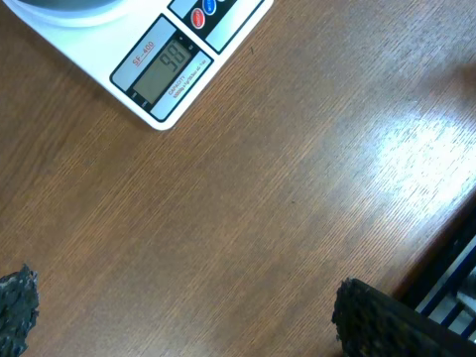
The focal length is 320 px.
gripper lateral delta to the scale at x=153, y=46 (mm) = 31 left
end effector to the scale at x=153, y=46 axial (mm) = 205
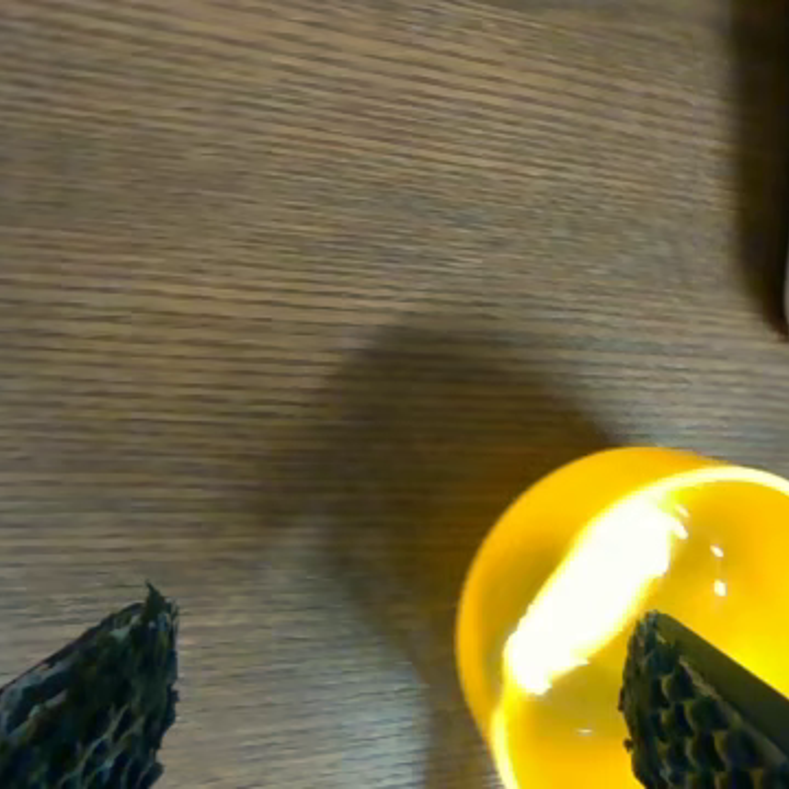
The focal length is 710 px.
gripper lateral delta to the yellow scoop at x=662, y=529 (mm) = 45 right
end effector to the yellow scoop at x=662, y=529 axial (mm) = 33
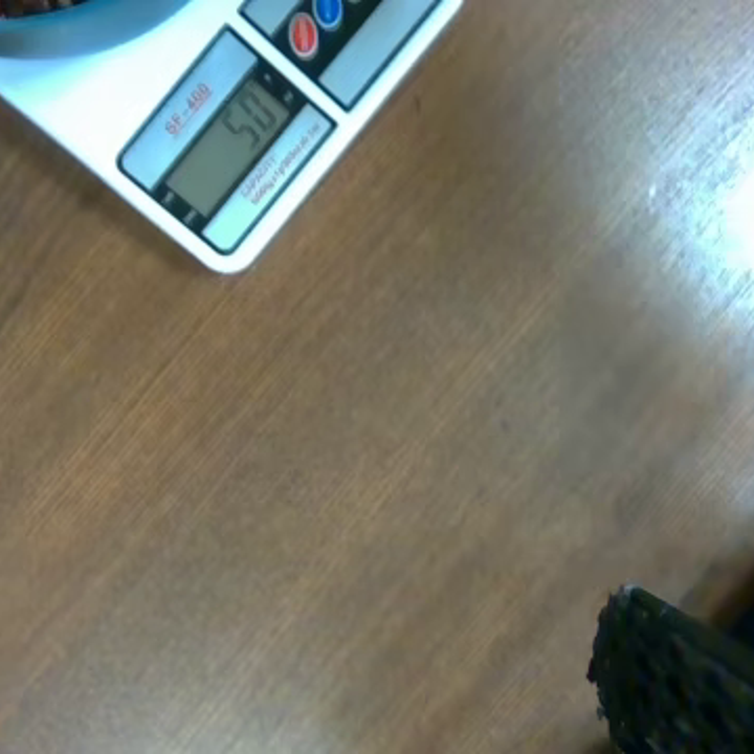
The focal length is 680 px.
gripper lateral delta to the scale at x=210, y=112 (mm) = 31 left
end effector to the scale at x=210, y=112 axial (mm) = 203
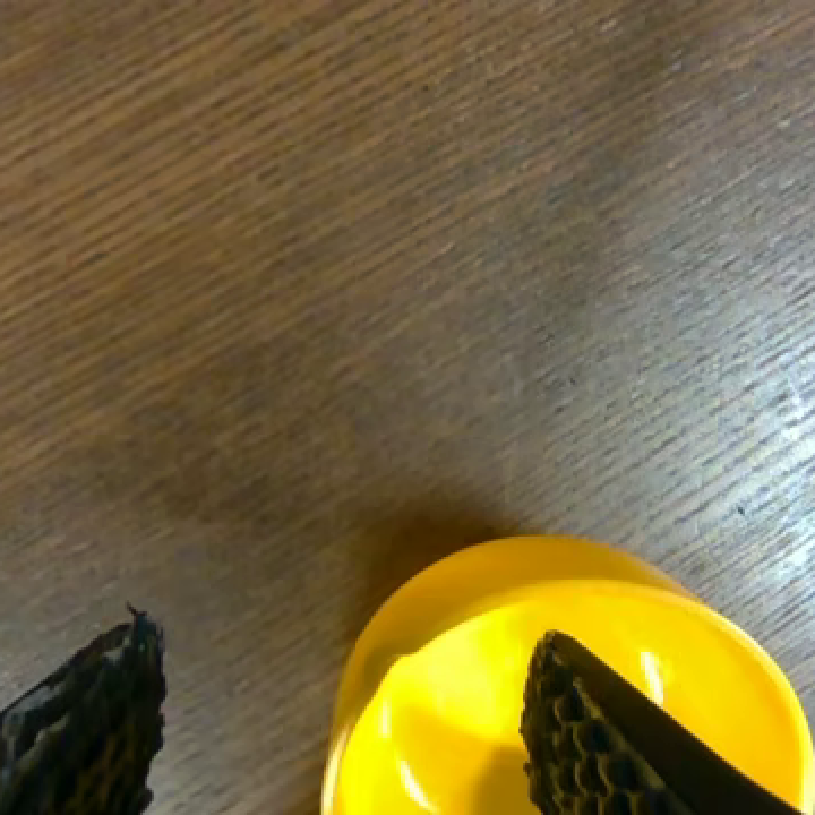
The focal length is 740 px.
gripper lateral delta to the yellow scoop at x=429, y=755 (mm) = 13 right
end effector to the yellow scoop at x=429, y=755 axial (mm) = 13
